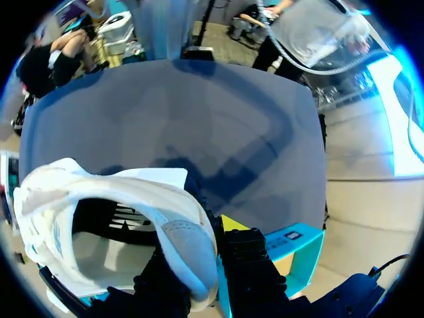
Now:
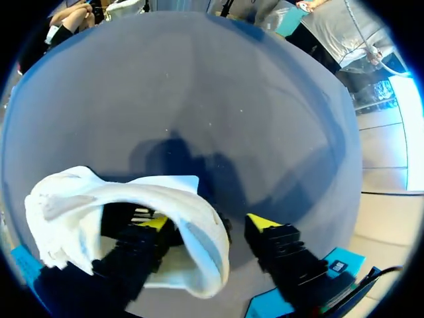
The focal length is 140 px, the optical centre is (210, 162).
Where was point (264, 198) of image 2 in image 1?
[207, 174]
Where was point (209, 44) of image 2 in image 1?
[176, 90]
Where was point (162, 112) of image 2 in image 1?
[154, 136]
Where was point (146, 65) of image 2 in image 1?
[143, 109]
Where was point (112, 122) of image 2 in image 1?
[131, 141]
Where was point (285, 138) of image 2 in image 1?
[221, 141]
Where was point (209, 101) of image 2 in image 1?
[175, 127]
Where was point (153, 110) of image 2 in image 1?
[150, 135]
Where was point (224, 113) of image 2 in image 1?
[183, 133]
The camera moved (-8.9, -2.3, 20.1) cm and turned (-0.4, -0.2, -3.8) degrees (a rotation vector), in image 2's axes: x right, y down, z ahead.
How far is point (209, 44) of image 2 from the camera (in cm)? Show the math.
Same point in image 1: (176, 90)
Lens distortion: too large to triangulate
Depth by eye ≈ 18.3 cm
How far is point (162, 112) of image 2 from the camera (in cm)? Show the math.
Same point in image 1: (154, 136)
Lens distortion: too large to triangulate
Depth by eye ≈ 16.3 cm
